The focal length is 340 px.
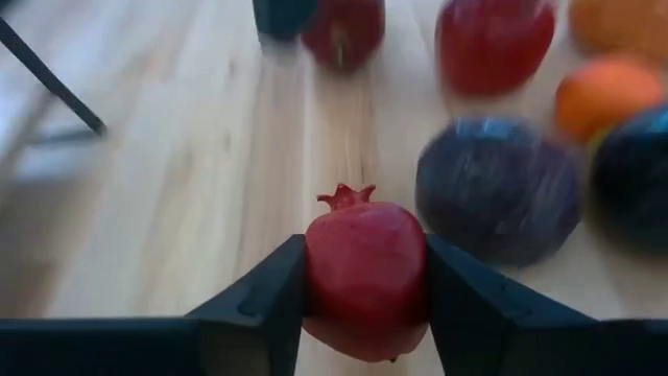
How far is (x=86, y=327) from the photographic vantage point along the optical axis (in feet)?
0.111

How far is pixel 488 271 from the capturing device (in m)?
0.079

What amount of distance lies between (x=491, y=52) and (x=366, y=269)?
0.151 m

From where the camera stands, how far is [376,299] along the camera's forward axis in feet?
0.282

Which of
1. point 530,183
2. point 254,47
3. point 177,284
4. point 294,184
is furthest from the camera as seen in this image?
point 254,47

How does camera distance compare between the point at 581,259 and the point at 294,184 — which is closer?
the point at 581,259

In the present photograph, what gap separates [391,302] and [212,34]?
0.992 feet

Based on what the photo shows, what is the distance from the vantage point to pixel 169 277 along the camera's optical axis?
0.173 metres

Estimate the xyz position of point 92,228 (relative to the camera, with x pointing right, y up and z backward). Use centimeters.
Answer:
(-14.4, -2.2, -19.8)

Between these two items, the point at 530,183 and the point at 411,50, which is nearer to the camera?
the point at 530,183

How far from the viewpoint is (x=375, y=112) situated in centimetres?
21.8

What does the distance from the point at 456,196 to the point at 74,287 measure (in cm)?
19.7

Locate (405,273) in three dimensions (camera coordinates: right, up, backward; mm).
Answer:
(18, -21, -89)

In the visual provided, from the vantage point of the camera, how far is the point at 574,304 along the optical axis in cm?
13.9

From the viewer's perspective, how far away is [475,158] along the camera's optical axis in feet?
0.410

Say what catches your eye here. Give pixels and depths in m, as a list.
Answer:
- small red pomegranate (365, 274): 0.088 m
- dark purple fruit (500, 188): 0.120 m

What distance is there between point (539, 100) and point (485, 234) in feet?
0.414

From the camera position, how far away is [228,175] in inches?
8.11
